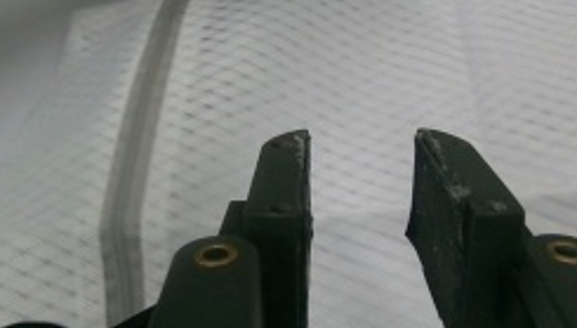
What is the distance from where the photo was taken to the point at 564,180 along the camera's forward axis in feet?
0.530

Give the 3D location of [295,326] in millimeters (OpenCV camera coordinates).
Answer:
(1, 25, 80)

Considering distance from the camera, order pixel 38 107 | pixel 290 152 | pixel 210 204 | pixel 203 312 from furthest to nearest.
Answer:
pixel 38 107, pixel 210 204, pixel 290 152, pixel 203 312

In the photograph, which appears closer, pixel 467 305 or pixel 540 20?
pixel 467 305

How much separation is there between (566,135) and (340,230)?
0.085 m

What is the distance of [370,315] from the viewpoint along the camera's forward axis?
158 millimetres

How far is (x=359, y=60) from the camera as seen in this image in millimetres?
210

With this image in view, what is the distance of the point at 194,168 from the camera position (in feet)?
0.640

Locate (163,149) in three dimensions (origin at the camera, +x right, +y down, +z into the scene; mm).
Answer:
(-47, -5, 200)

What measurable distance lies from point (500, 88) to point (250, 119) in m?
0.096

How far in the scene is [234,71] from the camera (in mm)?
214

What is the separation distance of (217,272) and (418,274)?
0.106 meters

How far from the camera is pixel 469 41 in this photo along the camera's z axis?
200 mm

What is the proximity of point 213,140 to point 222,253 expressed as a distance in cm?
12.8

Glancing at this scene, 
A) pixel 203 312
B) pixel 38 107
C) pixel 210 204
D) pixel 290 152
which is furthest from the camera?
pixel 38 107

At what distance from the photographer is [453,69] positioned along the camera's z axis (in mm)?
195

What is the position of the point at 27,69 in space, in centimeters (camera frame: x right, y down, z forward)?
(-13.2, -4.8, 27.2)

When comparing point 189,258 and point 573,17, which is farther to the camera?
point 573,17

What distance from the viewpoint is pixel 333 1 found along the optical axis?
0.227 meters

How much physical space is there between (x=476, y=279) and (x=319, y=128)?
0.127 m

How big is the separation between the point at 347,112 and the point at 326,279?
6.7 cm

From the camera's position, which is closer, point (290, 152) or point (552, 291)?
point (552, 291)

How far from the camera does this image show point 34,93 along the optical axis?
10.29 inches
